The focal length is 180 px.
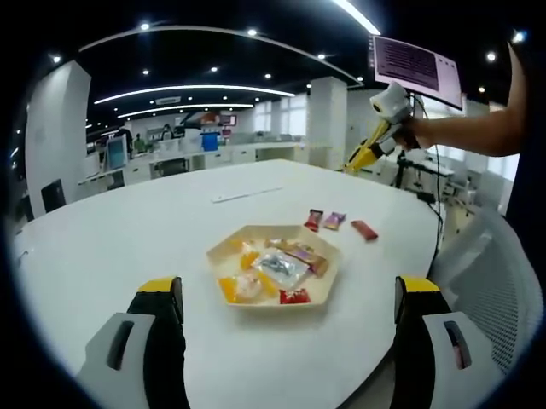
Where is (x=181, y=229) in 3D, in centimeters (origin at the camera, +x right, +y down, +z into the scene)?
(-25.6, 6.6, 39.0)

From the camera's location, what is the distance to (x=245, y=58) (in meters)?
3.139

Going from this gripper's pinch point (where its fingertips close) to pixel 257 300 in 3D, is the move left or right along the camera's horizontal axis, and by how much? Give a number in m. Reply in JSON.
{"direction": "left", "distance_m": 0.034}

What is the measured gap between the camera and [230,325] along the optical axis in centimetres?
18.1

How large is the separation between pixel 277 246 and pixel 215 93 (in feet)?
21.728

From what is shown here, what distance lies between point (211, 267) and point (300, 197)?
43.4cm

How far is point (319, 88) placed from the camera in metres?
3.909

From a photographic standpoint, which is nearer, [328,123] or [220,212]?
[220,212]

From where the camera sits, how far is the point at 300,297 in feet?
0.696

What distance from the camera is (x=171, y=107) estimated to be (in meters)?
4.940

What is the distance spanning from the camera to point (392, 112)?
27.4 centimetres

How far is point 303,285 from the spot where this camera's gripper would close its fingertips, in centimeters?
14.6

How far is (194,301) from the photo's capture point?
20.7cm

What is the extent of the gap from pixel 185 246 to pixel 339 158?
4.592 meters

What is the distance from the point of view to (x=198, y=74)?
3.518m

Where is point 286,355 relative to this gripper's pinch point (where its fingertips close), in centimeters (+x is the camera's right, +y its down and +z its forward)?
(0.4, 11.9, 2.1)

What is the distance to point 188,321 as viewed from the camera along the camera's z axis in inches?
6.76

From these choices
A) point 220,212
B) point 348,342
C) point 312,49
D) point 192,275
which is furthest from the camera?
point 312,49

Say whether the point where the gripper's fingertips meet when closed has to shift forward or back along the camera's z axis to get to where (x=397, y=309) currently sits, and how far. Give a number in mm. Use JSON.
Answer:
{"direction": "back", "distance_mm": 52}

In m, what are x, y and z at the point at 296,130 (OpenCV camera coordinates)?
(0.375, -2.299, 5.436)

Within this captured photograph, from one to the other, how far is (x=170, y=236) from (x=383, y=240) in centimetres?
49.4

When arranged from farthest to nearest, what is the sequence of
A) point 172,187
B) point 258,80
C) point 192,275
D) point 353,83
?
1. point 258,80
2. point 353,83
3. point 172,187
4. point 192,275

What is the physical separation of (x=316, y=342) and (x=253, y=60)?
15.834ft

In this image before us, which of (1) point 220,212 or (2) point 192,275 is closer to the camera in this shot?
(2) point 192,275

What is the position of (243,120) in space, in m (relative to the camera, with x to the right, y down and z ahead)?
(-1.559, -3.119, 6.216)

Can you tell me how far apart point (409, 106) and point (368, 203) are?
37.9 centimetres

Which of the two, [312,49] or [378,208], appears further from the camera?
[312,49]
